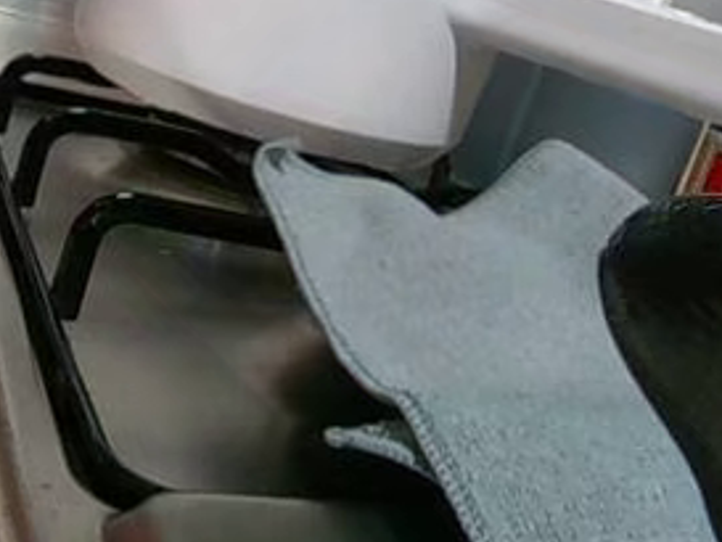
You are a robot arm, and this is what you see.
closest to lens, the spot at pixel (138, 329) or the spot at pixel (130, 146) ... spot at pixel (138, 329)
distance camera to the spot at pixel (326, 257) (mm) ... 277
viewer distance to the spot at pixel (154, 107) (mm) ... 433
range offset the spot at pixel (99, 268) behind the spot at pixel (487, 450) (mm) ... 88
camera depth of the spot at pixel (625, 196) (mm) ... 355
the spot at pixel (487, 450) to the spot at pixel (130, 146) dist (mm) ... 275
